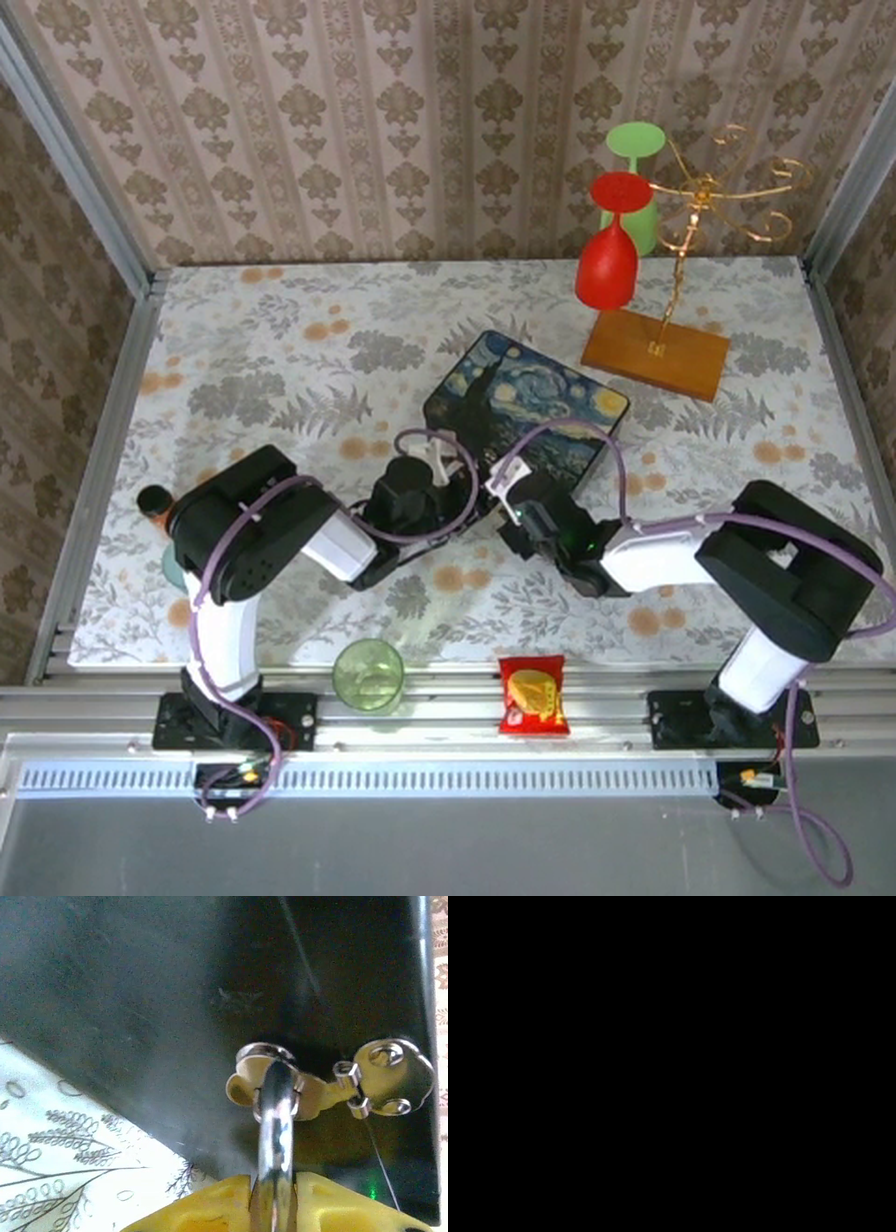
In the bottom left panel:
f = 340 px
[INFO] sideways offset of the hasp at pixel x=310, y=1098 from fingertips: right: 0.8 centimeters
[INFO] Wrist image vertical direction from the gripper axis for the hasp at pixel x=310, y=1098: up
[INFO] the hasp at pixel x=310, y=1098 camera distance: 7.5 centimeters
